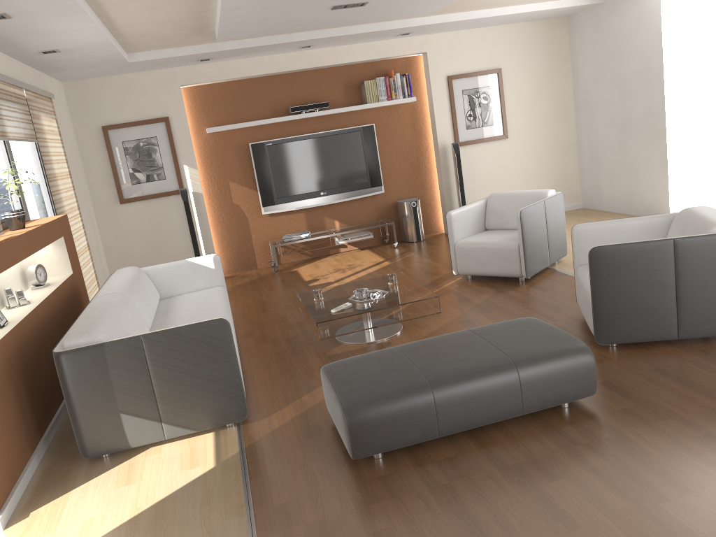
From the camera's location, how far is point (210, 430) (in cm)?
353

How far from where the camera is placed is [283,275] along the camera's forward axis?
725cm

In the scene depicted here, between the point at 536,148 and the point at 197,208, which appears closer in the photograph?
the point at 197,208

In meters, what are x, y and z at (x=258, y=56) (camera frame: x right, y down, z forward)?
(-1.15, -2.46, 7.18)

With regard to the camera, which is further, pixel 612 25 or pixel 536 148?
pixel 536 148

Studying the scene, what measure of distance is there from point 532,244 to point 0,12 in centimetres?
422

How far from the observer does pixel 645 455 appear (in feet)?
8.66

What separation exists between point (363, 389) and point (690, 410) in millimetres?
1557

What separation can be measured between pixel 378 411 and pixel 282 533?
66cm

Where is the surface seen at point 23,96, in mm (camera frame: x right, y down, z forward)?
(-2729, -1400, 5057)

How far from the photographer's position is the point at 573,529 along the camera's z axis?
7.41ft

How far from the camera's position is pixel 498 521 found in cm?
237

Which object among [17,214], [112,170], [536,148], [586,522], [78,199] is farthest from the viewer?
[536,148]

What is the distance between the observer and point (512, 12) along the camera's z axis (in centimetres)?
701

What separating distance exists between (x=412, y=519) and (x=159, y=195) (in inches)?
224

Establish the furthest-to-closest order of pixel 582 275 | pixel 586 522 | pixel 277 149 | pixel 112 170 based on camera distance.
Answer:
1. pixel 277 149
2. pixel 112 170
3. pixel 582 275
4. pixel 586 522

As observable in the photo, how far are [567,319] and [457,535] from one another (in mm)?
2416

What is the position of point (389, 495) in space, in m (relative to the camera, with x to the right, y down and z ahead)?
(0.14, 0.97, 2.65)

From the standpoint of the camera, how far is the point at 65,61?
556 cm

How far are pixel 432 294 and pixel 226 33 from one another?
2.98 metres

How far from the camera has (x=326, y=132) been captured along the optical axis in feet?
25.3

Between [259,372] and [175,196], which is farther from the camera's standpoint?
[175,196]

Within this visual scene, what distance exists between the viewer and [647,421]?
2904 mm
